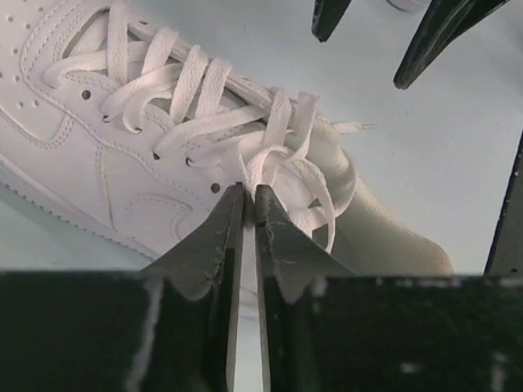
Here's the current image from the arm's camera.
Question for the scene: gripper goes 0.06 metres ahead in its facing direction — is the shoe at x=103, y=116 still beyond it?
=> No
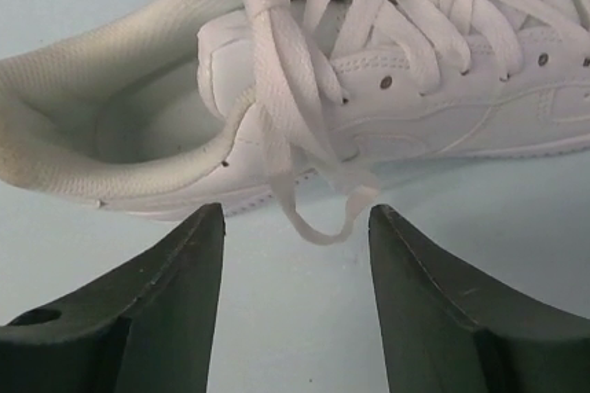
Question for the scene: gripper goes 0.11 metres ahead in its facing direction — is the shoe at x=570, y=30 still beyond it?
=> No
